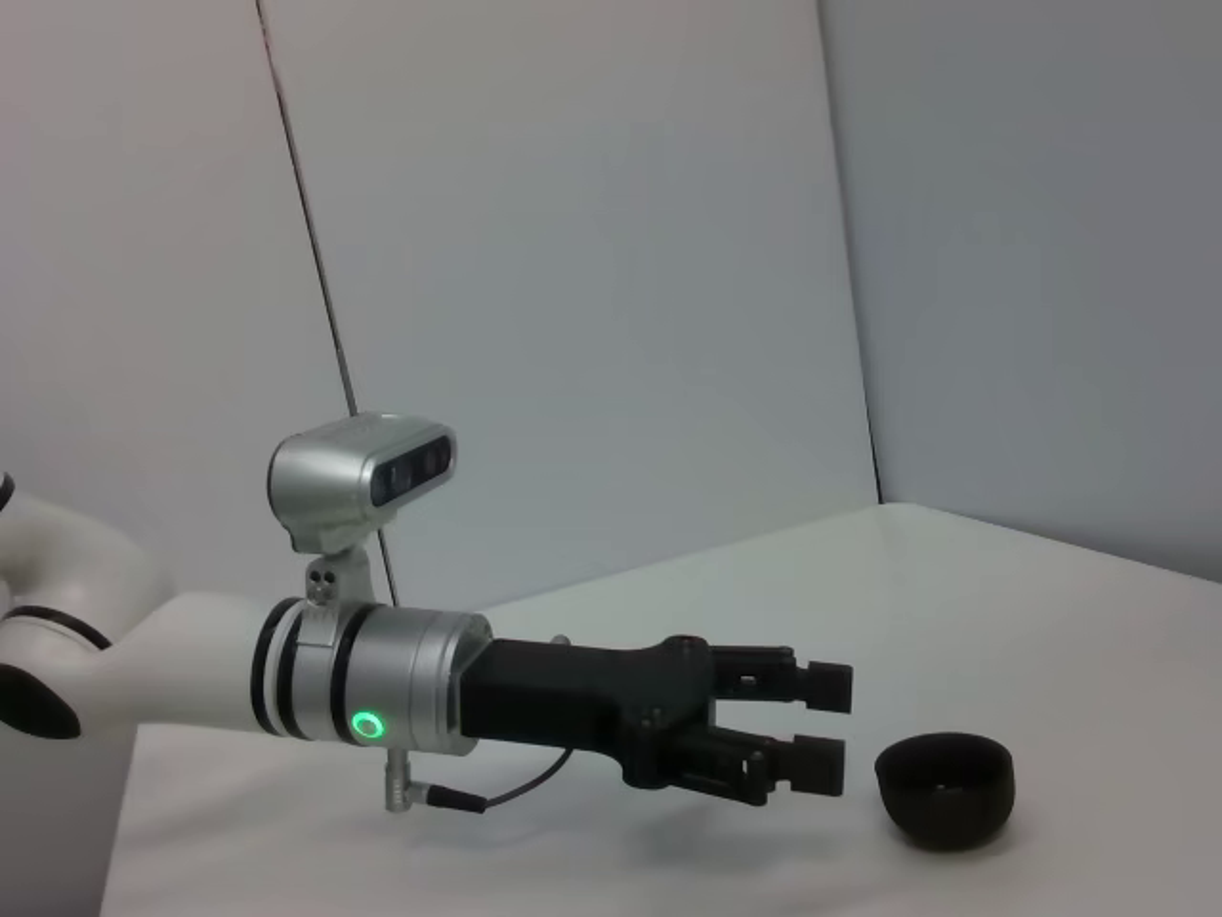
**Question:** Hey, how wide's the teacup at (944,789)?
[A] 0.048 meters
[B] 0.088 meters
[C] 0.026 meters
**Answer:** [A]

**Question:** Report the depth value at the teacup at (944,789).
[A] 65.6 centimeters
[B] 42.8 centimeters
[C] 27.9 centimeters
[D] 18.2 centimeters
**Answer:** [B]

